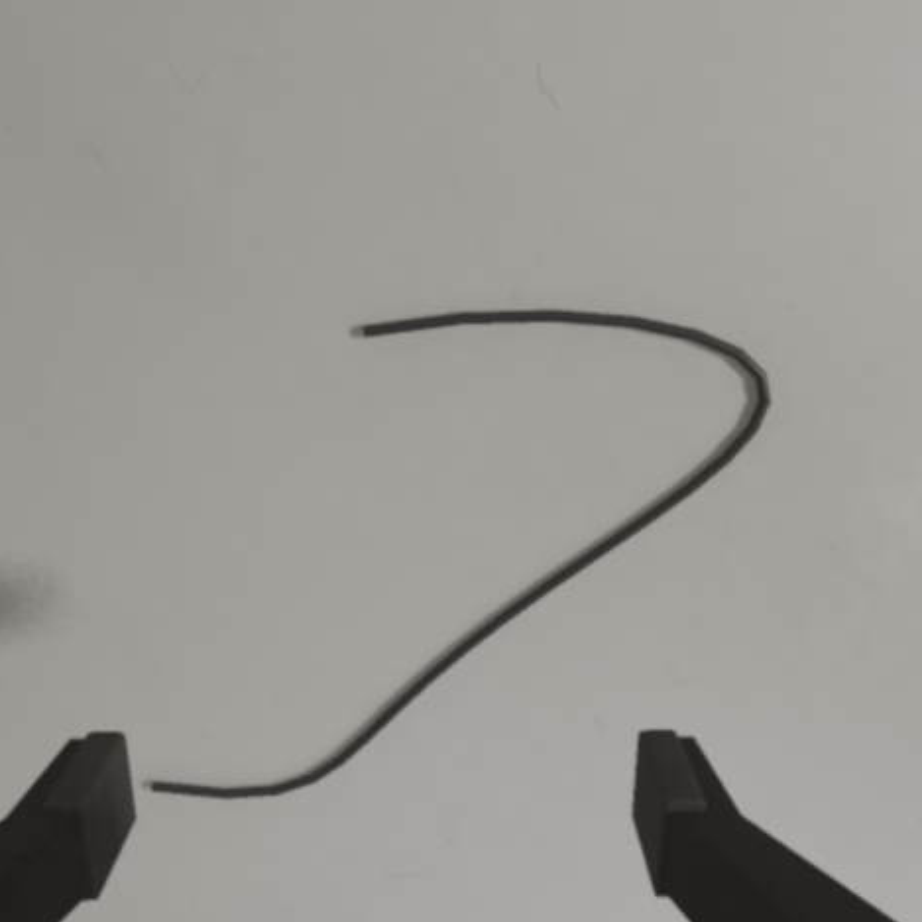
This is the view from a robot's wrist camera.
**Question:** How should I move, left or right, to get my gripper in line with the surface at 571,57?
**Answer:** Right

**Question:** In gripper-forward terms, how far away is the surface at 571,57 from the tips in cm?
**Answer:** 12.0 cm

